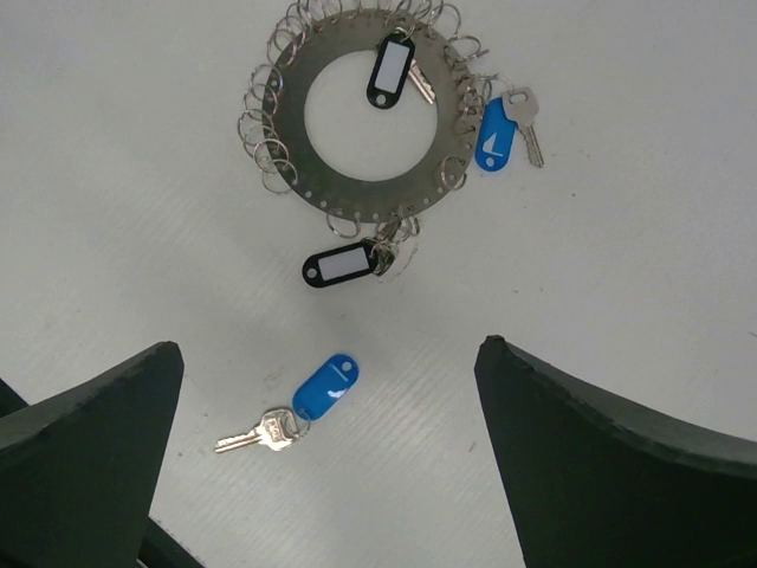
Question: If the bare silver key at (521, 105) is tapped gently on its right side as the camera sees it, so it shifts a bit, are the blue-capped key at (329, 383) and the bare silver key at (521, 105) closer together or further apart afterwards?
Answer: closer together

Question: In a horizontally flipped copy of this image, which side of the blue-capped key at (329, 383) would the bare silver key at (521, 105) be on, right or left?
Answer: left

Question: Reading the picture as a north-up map, is the blue-capped key at (329, 383) further north than the bare silver key at (521, 105)?
Answer: no

